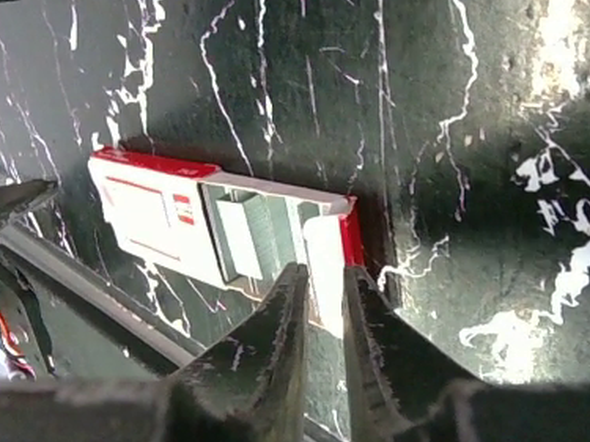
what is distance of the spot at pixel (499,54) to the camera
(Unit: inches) Close to 4 inches.
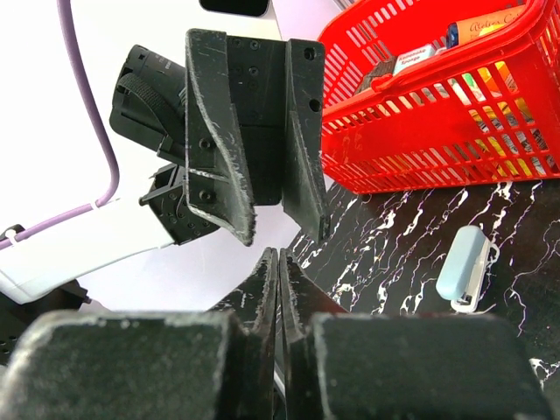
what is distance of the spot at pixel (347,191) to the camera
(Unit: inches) Close to 30 inches.
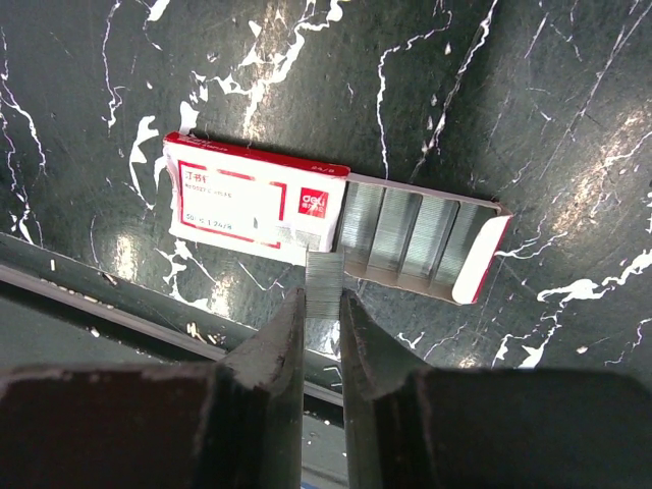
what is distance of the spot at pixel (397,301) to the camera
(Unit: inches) Close to 7 inches.
